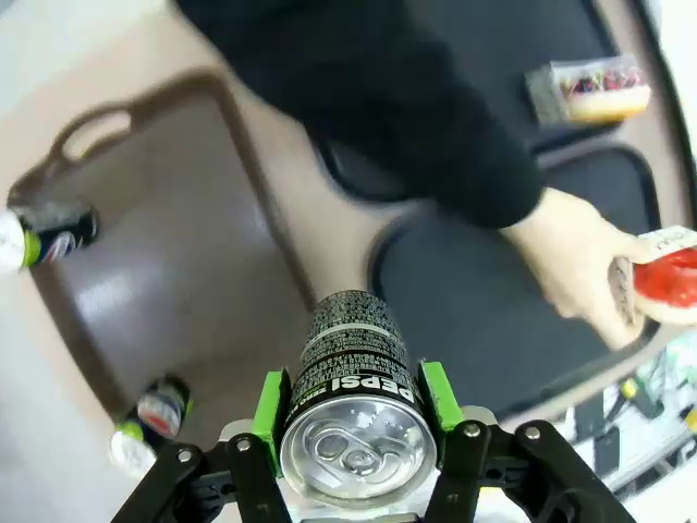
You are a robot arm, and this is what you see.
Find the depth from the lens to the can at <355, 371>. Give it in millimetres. It's roughly 119 mm from the lens.
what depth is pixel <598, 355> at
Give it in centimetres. I'd estimate 40.0 cm.
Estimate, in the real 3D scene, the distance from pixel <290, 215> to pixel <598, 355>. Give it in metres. 0.387 m
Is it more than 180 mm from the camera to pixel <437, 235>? yes
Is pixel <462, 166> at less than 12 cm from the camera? no
